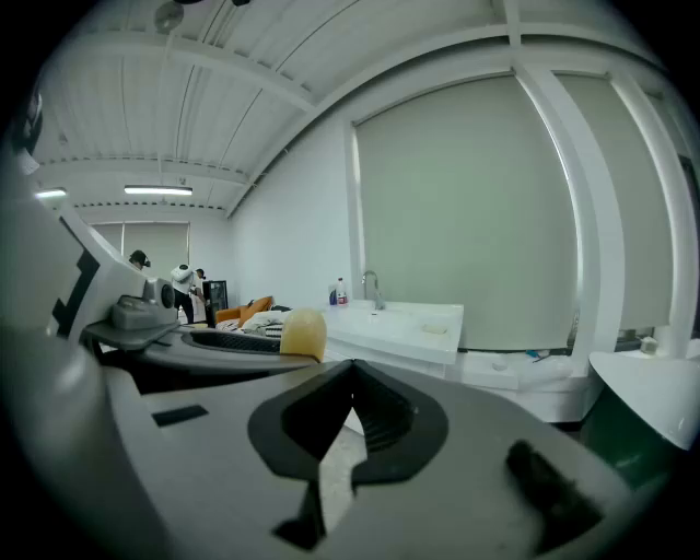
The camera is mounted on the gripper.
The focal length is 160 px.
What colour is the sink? White
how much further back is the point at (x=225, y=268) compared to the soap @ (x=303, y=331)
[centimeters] 326.6
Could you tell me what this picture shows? A fisheye view from a gripper in a white room, with a sink by covered windows and people in the background.
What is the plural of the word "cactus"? Cacti or cactuses
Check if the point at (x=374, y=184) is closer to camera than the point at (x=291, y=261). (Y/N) Y.
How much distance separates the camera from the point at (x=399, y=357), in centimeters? 53.9
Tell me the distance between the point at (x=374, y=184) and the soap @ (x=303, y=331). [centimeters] 145.4
